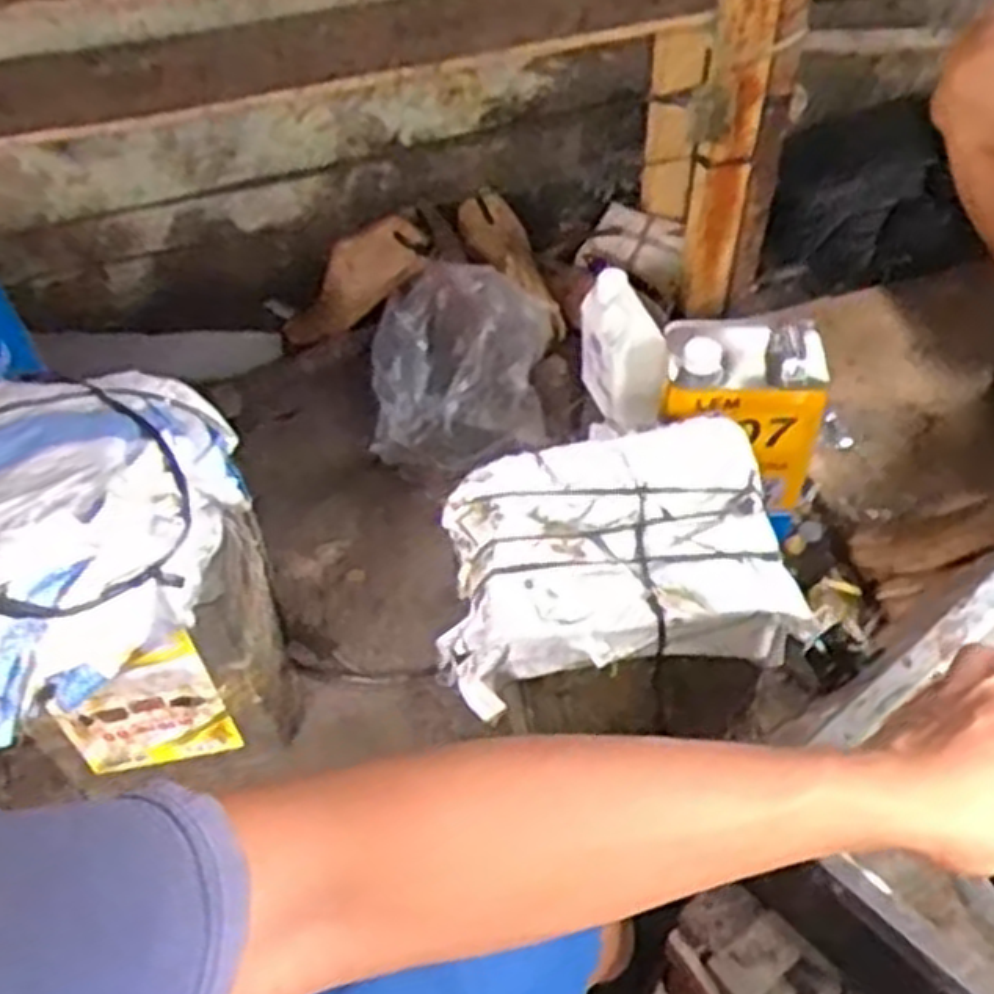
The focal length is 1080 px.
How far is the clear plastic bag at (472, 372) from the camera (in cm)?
139.1
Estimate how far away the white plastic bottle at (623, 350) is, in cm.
134.2
